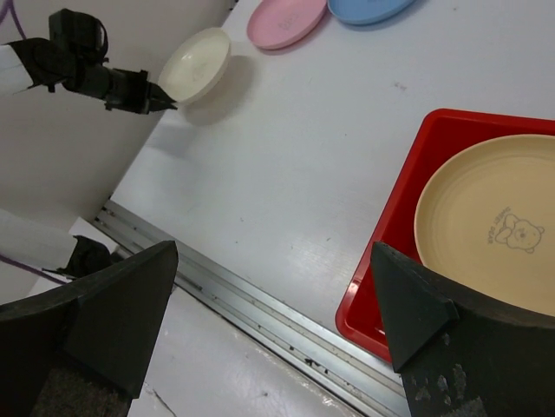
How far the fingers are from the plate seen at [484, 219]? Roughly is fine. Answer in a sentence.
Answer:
I estimate 32 centimeters.
